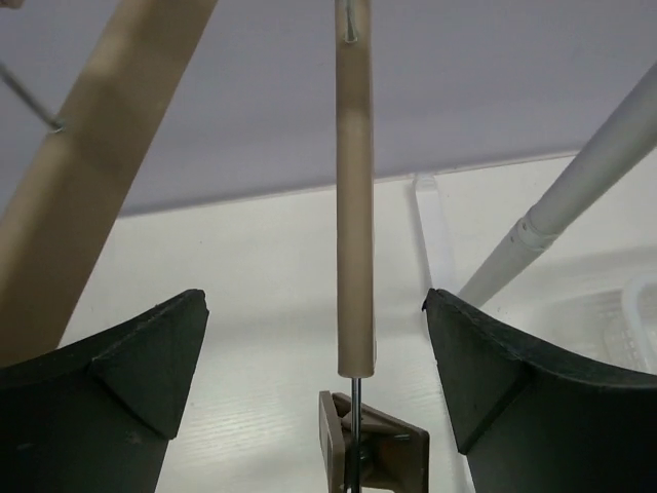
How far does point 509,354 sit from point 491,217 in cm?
47.1

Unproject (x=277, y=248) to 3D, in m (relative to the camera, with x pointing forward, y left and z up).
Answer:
(0.503, 0.067, 0.005)

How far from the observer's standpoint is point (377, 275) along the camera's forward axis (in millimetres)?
490

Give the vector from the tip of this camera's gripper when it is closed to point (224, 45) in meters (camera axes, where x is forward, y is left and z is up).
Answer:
(0.173, 0.081, 0.183)

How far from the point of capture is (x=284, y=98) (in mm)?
386

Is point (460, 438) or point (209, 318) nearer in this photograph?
point (460, 438)

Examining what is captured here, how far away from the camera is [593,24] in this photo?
360 mm

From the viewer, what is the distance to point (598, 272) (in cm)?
48.8

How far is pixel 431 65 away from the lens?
37.7 centimetres

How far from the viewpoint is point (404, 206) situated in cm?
52.3

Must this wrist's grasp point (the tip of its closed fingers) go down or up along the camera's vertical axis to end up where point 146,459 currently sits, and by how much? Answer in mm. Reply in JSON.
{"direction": "down", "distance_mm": 34}

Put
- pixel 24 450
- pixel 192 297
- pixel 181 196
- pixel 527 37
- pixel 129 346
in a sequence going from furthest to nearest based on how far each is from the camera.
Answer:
pixel 181 196, pixel 527 37, pixel 192 297, pixel 129 346, pixel 24 450

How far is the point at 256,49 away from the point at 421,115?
7.71 inches

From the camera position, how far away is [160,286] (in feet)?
1.590

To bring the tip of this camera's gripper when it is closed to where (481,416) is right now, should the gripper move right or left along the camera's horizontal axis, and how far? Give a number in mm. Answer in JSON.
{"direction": "right", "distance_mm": 39}

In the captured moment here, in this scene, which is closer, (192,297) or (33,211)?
(33,211)

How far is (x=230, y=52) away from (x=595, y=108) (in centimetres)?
42.6

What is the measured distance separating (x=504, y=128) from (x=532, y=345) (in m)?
0.463

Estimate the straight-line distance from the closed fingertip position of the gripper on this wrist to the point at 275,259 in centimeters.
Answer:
35.5

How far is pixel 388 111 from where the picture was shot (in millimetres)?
425

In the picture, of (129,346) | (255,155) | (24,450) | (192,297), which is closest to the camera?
(24,450)

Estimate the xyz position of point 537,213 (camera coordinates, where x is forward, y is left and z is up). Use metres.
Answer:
(0.210, -0.108, 0.021)

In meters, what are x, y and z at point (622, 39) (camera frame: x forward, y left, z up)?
(0.383, -0.280, 0.204)

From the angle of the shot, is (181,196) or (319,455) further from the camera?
(181,196)

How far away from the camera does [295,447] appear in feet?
1.384

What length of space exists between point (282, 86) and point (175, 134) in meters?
0.124

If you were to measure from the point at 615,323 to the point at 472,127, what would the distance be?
0.263 metres
